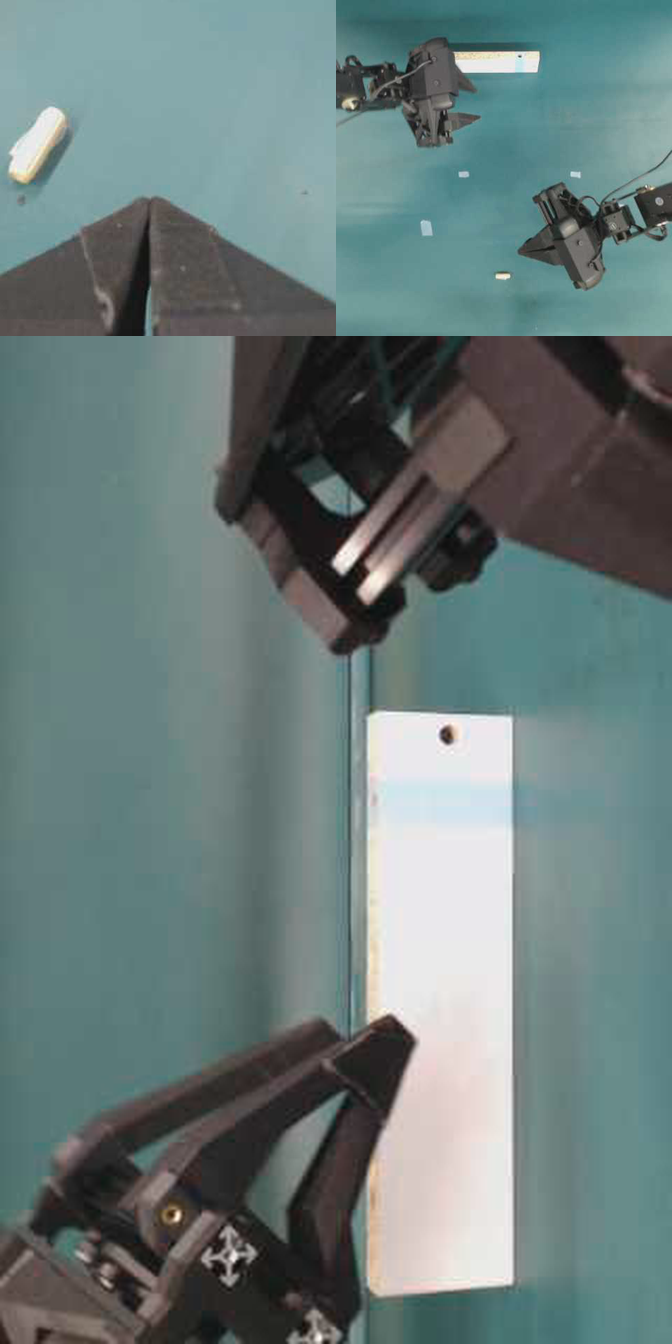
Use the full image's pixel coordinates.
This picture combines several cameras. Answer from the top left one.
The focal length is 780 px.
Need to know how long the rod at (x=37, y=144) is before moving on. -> around 0.025 meters
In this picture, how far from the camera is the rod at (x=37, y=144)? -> around 0.223 meters
